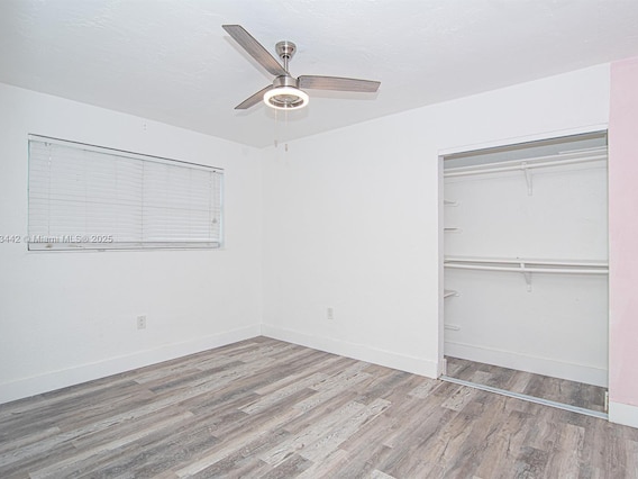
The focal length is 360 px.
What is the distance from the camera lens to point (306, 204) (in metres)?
4.33

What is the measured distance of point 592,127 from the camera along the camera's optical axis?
8.22ft

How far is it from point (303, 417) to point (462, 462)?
1.08 m

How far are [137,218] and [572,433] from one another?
13.3 feet

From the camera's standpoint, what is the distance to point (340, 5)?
187 centimetres

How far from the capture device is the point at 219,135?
4239 mm

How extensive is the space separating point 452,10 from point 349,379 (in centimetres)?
289

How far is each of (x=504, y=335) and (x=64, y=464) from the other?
3757mm

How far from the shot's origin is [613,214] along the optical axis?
94.7 inches

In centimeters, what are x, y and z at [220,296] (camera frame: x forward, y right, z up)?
(435, -119, -69)

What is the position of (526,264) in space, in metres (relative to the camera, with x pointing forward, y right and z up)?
(3.45, 2.04, -0.25)

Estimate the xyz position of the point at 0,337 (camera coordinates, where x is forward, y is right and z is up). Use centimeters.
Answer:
(284, -248, -77)

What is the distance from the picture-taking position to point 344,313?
3951 millimetres

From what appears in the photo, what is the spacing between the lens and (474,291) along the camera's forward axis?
3.89m

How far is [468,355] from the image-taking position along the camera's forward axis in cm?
389

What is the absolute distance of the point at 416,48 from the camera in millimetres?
2289

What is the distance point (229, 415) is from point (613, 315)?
2797 mm

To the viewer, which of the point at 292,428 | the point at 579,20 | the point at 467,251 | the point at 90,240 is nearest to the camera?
the point at 579,20

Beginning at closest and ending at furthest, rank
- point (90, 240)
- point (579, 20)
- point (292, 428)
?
point (579, 20), point (292, 428), point (90, 240)

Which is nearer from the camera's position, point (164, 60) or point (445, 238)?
point (164, 60)

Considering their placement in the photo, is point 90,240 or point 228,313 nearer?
point 90,240

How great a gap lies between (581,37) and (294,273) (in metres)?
3.42

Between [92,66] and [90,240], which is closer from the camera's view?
[92,66]
